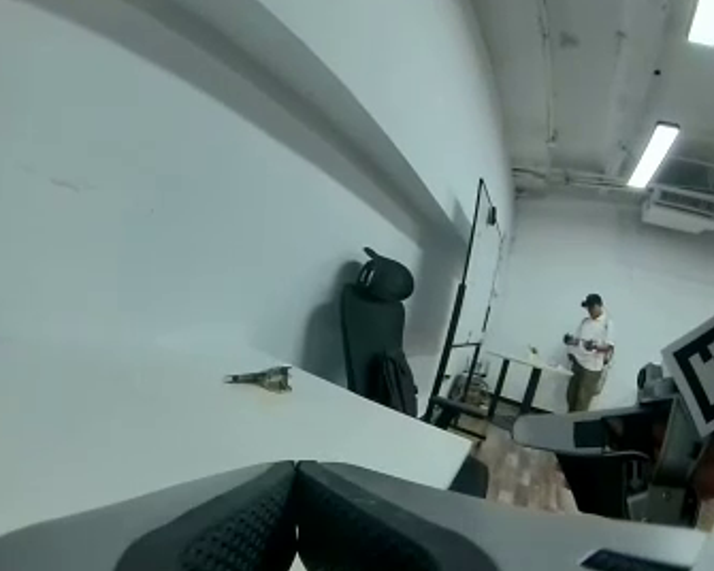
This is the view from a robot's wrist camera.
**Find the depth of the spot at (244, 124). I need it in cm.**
73.6

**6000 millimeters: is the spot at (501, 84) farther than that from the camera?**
no

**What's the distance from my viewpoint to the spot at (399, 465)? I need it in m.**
0.405

